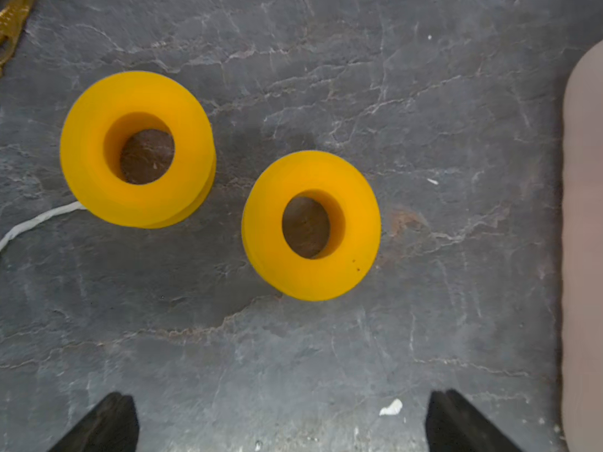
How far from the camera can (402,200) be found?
18.8 centimetres

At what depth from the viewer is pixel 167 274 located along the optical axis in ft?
0.539

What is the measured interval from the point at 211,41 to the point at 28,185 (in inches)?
4.02

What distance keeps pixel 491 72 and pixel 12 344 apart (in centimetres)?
26.0

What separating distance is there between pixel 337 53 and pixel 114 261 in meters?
0.141

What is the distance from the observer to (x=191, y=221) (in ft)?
0.547

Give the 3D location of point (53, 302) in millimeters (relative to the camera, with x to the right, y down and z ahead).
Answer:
(-106, 30, 154)

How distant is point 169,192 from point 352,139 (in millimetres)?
92

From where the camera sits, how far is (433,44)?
0.194 meters

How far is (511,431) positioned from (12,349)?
23.3cm

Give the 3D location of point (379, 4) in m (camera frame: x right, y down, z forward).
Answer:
(0.040, -0.109, 0.188)

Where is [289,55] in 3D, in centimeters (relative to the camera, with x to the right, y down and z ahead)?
(-0.6, -7.9, 17.8)

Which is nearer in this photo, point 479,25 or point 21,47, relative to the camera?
point 21,47

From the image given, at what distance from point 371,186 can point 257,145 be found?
0.195 ft

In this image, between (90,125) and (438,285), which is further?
(438,285)

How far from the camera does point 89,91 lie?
13.6 cm

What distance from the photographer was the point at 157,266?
6.44 inches

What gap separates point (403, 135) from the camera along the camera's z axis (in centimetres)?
18.9

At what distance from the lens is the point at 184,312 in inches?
6.52

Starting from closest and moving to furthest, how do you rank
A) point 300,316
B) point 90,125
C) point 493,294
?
1. point 90,125
2. point 300,316
3. point 493,294

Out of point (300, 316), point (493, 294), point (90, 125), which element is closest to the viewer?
point (90, 125)

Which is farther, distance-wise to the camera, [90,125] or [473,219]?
[473,219]

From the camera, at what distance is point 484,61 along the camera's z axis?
200 mm
